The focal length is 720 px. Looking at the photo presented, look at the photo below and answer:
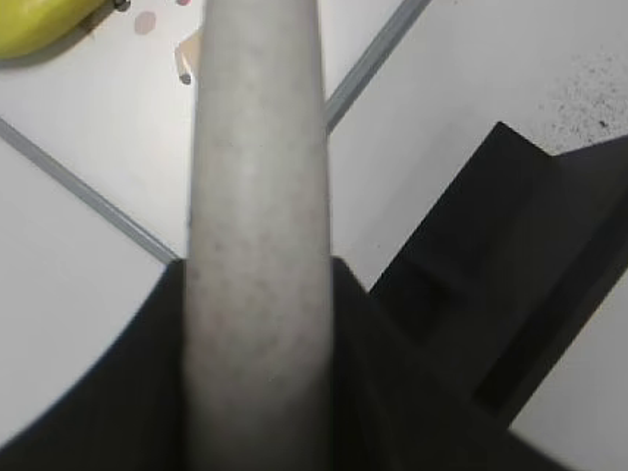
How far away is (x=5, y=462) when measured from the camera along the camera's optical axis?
0.221ft

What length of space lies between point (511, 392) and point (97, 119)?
0.790ft

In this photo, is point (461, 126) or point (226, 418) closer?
point (226, 418)

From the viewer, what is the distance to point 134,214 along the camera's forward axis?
1.199 ft

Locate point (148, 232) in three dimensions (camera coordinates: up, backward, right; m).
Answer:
(0.001, -0.365, -0.084)

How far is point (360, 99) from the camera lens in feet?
1.195

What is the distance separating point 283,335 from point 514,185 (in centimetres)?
28.2

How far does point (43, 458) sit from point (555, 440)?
33.5 centimetres

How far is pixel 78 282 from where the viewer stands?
373mm

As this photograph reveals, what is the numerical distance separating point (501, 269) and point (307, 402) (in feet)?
0.714

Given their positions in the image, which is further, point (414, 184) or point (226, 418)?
point (414, 184)

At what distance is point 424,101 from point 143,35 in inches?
5.85

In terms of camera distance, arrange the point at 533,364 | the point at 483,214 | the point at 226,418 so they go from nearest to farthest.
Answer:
the point at 226,418, the point at 533,364, the point at 483,214

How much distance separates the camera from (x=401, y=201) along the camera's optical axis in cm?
36.4

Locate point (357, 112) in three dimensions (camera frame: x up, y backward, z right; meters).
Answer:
(0.063, -0.364, 0.022)

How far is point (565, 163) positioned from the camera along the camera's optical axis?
1.051 feet

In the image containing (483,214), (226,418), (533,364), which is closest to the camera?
(226,418)

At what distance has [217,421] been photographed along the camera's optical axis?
9.2 cm

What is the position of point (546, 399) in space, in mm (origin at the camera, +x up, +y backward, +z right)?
(-77, -364, 110)

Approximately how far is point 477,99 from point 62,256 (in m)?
0.227

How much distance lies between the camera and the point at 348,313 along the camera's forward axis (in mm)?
101

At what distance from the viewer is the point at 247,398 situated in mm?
92

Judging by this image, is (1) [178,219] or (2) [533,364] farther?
(1) [178,219]
